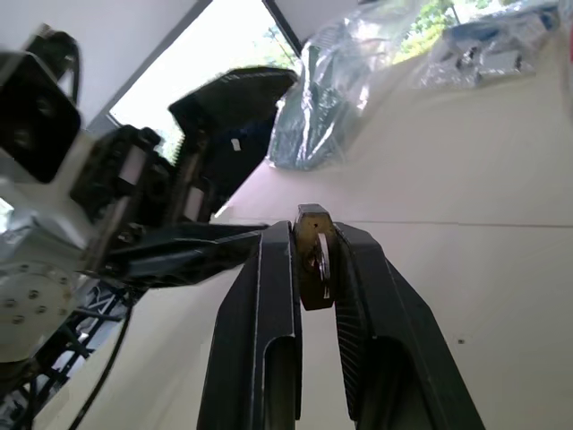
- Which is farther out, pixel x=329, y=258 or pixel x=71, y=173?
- pixel x=71, y=173
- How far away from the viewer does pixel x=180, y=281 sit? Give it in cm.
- 13.7 cm
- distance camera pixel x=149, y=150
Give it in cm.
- 15.8 cm
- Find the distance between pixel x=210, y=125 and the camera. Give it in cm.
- 17.0 cm
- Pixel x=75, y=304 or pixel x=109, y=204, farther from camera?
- pixel x=75, y=304
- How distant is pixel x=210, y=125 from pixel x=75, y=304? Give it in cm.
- 14.1 cm
